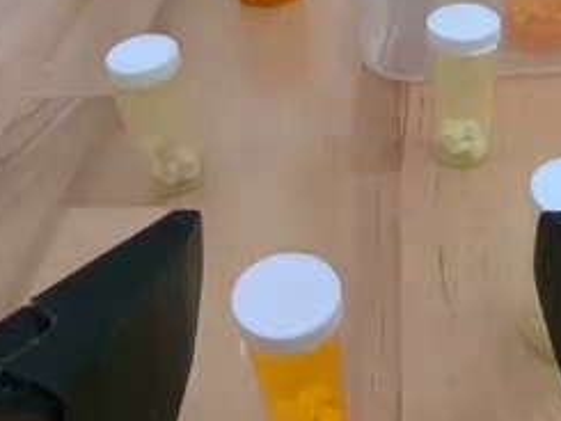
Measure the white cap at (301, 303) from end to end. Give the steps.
True size ≈ 2.4 cm
Edge pixels: (232, 303), (340, 303)
Size in the image = 340 − 232 = 108 px
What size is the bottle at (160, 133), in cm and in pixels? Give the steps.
True size ≈ 6.2 cm
Edge pixels: (136, 38), (175, 191)
Size in the image = √((175 − 136)² + (191 − 38)²) = 158 px
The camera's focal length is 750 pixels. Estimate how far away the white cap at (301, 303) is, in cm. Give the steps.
Distance = focal length × true size ÷ size in the image = 750 × 2.4 ÷ 108 = 16.7 cm
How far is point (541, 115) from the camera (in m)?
0.307
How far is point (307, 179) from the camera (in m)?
0.286
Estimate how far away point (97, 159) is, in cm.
30.4
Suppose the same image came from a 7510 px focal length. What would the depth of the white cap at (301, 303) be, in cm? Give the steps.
Distance = focal length × true size ÷ size in the image = 7510 × 2.4 ÷ 108 = 166.9 cm
